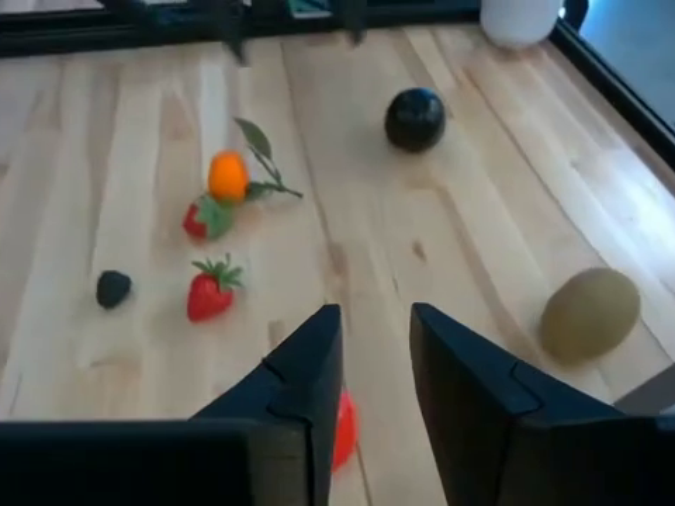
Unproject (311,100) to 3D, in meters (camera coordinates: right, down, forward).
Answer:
(-0.028, -0.166, 0.499)

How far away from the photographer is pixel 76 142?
0.448m

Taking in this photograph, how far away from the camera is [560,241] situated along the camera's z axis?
15.11 inches

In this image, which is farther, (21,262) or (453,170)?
(453,170)

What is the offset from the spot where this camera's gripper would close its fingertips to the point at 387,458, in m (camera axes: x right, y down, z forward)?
(0.019, 0.106, 0.168)

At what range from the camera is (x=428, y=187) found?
0.419m

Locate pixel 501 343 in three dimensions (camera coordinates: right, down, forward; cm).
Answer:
(11.6, 6.4, 32.5)

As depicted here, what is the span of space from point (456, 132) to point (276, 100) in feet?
0.640

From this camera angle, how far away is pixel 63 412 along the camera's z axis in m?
0.290

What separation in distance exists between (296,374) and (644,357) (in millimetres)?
339

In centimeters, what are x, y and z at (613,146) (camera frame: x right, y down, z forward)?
(28.1, -10.8, 46.1)

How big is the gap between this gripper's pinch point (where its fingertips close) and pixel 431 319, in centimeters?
1.6

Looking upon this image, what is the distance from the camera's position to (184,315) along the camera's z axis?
13.16 inches

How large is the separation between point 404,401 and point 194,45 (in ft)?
1.622

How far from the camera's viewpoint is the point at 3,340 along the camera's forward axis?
31.9cm

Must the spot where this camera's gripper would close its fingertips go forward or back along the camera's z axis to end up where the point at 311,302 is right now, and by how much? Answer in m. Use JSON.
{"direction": "forward", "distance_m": 0.234}

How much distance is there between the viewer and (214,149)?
447 mm

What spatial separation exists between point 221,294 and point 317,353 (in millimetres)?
254

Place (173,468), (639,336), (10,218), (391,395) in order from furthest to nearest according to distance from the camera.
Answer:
(10,218), (639,336), (391,395), (173,468)

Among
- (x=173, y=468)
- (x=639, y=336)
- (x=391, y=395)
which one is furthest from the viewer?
(x=639, y=336)

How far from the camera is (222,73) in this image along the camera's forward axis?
52.7cm

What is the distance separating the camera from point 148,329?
32.7 centimetres

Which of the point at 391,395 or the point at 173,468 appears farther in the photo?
the point at 391,395

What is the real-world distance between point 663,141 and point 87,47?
649 mm

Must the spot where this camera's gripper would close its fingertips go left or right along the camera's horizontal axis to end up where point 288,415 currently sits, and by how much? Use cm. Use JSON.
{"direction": "left", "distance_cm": 1.8}

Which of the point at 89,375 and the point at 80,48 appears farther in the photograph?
the point at 80,48

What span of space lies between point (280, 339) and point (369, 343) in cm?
6.2
